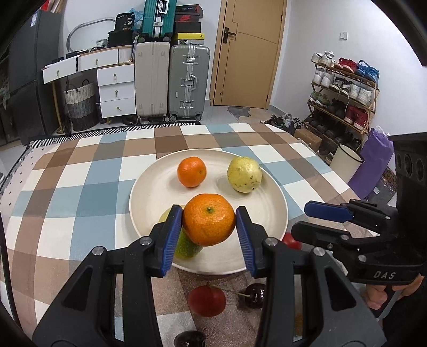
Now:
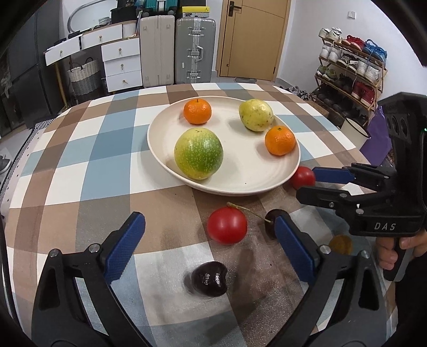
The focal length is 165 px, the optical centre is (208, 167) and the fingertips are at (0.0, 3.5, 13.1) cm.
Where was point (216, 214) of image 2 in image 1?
[196, 292]
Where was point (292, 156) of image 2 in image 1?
[278, 221]
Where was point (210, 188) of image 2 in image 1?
[190, 269]
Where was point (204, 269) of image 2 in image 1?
[184, 337]
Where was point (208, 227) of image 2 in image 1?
[188, 301]
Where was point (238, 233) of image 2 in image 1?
[216, 309]
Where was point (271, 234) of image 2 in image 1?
[250, 305]
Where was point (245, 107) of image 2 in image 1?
[233, 169]
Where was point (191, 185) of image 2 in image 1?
[172, 265]
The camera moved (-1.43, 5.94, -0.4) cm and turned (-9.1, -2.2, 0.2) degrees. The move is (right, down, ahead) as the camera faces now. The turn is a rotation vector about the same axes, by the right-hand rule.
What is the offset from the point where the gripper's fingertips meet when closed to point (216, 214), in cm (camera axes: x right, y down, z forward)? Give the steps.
In image 1: (196, 292)
Lens distortion: too large to triangulate
Depth by eye ≈ 13.9 cm
Right of the camera = (x - centre x) * depth / focal length = (216 - 208) * 13.9 / 165 = 0.7 cm
Down from the camera = (y - centre y) * depth / focal length = (214 - 167) * 13.9 / 165 = 4.0 cm
From the fingertips = (right, down, depth) - fingertips = (0.7, 4.0, 13.9) - (0.0, 3.5, 13.1) = (0.7, 0.5, 0.8) cm
Would the fingertips close on that exact spot? maybe
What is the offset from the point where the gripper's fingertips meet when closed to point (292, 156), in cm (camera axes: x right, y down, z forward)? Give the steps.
In image 1: (278, 221)
Lens distortion: too large to triangulate
Depth by eye ≈ 22.3 cm
Right of the camera ≈ 12.5 cm
Down from the camera ≈ -1.6 cm
From the fingertips = (right, down, depth) - fingertips = (12.5, -1.6, 22.3) - (0.0, 3.5, 13.1) = (12.5, -5.1, 9.2) cm
Would the fingertips close on that exact spot? no
